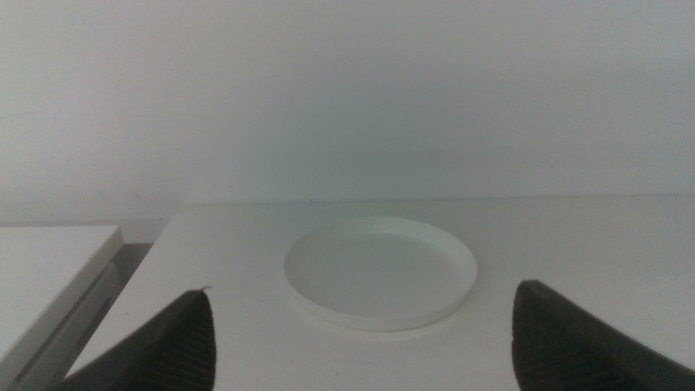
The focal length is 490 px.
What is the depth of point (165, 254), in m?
0.525
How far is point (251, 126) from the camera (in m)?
0.604
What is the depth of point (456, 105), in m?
0.601
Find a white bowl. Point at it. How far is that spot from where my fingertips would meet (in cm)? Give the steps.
Where the fingertips would meet: at (368, 316), depth ~ 11.9 cm
White bowl: at (379, 270), depth ~ 48.2 cm
Ahead = object depth - fingertip depth = 48.2 - 11.9 = 36.3 cm
Right of the fingertips ~ 2.2 cm
Down from the fingertips ~ 4.3 cm
Total distance = sqrt(ahead**2 + right**2 + down**2) = sqrt(36.3**2 + 2.2**2 + 4.3**2) = 36.6 cm
